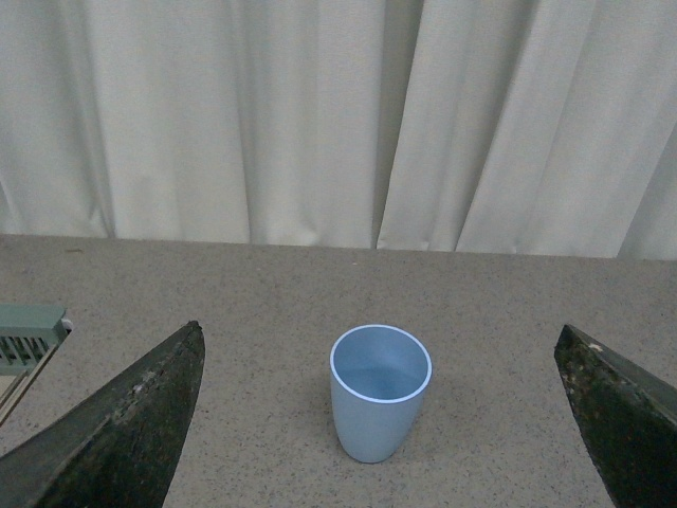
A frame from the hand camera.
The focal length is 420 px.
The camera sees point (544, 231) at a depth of 66.2 cm.
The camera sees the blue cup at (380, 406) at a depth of 29.9 cm.
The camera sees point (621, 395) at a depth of 7.8 cm.
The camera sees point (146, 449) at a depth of 7.5 cm.
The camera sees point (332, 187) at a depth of 60.7 cm.
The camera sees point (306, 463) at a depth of 36.5 cm.
